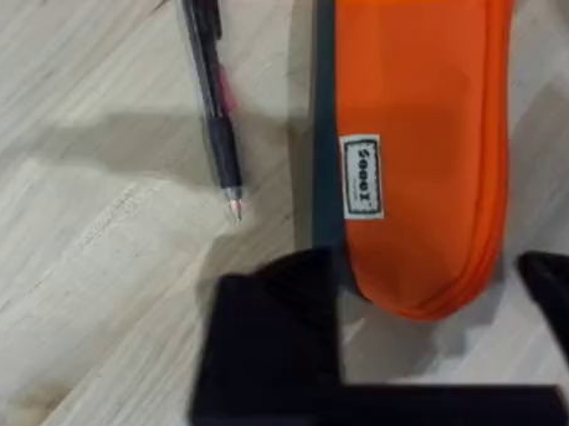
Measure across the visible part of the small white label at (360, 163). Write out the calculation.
Real span: about 3.7 cm
Edge pixels: (359, 134), (364, 218)
Span in pixels = sqrt((364 - 359)^2 + (218 - 134)^2) = 84 px
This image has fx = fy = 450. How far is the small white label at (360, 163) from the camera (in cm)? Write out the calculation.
Distance from the camera = focal length * real span / span in pixels = 450 * 3.7 / 84 = 19.8 cm
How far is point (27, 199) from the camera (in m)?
0.206
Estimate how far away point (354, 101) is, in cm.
19.9
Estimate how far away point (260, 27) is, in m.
0.229
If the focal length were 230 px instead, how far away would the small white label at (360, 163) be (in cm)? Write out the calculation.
Distance from the camera = focal length * real span / span in pixels = 230 * 3.7 / 84 = 10.1 cm
